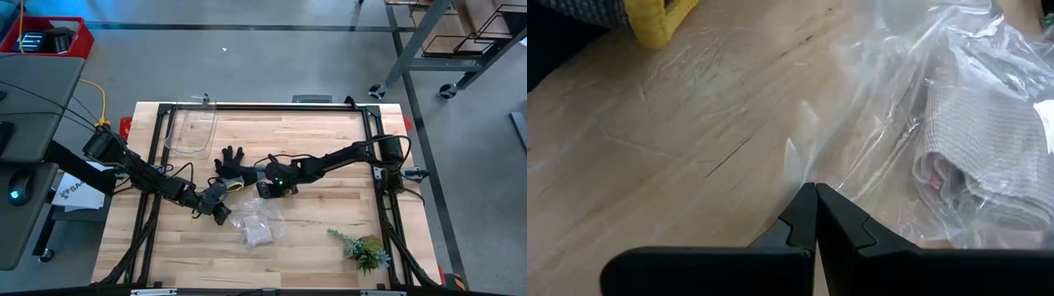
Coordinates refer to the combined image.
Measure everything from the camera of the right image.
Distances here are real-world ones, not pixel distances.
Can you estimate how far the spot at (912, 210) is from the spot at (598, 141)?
152 mm
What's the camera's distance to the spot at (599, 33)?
110 mm
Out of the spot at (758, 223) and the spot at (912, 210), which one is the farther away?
The spot at (912, 210)
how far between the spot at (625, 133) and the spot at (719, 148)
38 mm
